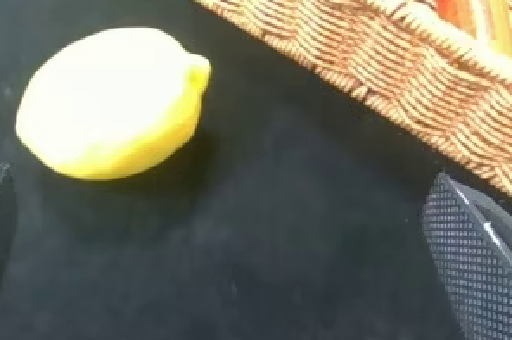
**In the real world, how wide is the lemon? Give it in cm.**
8.0 centimeters

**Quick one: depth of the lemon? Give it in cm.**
23.9 centimeters

